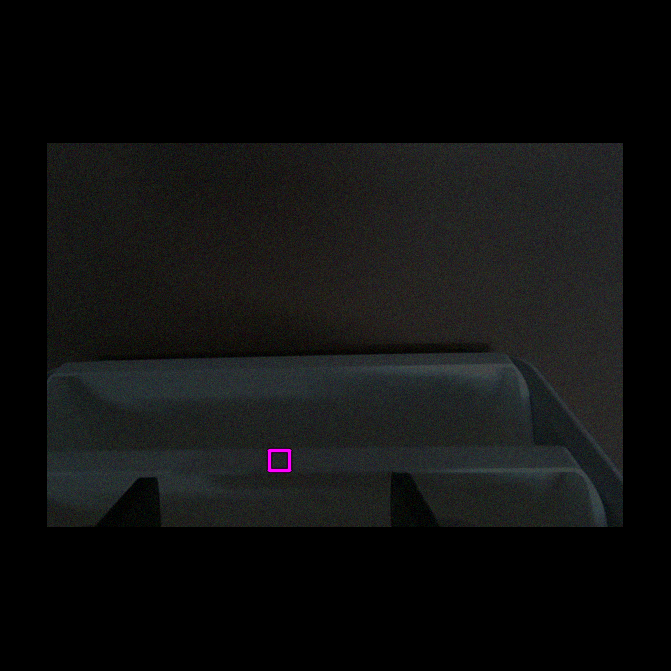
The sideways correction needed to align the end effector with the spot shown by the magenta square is 0.1 cm to the right.
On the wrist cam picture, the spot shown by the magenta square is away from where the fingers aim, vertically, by 1.2 cm up.
